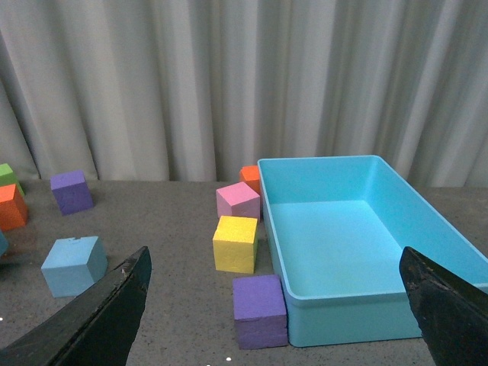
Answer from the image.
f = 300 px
To narrow the gap between the marked blue block at (75,263) and the purple cube at (260,310) by nudging only the purple cube at (260,310), which side of the purple cube at (260,310) do you touch, right or left, in the camera's view?
Right

To swap the places of the marked blue block at (75,263) and the purple cube at (260,310), which way in the image must the purple cube at (260,310) move, left or right?
Left

Tapping the turquoise bin at (343,215) on its right edge sends it which way, toward the centre or away from the centre of the image?
Toward the centre

